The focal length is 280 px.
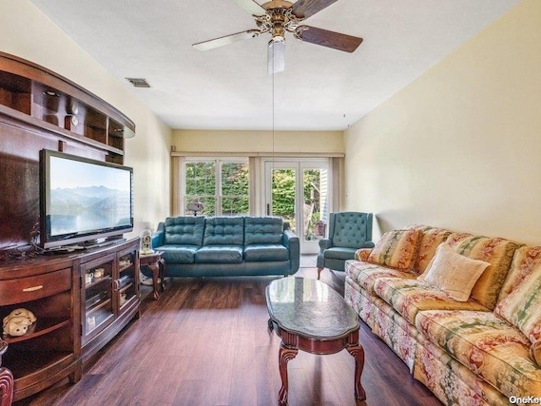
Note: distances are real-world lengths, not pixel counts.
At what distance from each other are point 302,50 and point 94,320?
9.80 feet

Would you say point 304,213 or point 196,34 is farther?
point 304,213

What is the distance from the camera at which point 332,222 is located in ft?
15.0

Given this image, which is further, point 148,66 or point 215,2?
point 148,66

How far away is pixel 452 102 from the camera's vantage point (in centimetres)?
285

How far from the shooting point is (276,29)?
1.90 metres

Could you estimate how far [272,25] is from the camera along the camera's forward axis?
1.89m

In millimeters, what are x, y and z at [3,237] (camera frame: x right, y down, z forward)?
(-1766, 226, 1854)

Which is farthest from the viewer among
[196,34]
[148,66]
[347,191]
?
[347,191]

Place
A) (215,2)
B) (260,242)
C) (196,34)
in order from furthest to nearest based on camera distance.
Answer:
(260,242), (196,34), (215,2)

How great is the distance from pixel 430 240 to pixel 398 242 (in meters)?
0.29

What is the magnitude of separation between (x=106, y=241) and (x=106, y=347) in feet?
3.11

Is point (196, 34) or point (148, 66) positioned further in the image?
point (148, 66)

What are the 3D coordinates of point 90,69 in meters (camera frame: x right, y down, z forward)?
(-1.84, -1.36, 2.88)

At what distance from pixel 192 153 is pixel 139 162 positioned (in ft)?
5.52

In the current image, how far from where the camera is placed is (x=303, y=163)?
6027mm

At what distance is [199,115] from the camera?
4.84m

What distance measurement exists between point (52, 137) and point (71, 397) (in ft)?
6.16

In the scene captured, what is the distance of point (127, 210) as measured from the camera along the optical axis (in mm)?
2966

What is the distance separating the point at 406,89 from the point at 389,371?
10.7 ft

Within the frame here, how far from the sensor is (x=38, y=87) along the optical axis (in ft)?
6.23

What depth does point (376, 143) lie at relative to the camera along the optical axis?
4.58m

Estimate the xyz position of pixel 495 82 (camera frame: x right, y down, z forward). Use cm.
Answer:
(187, -100, 235)
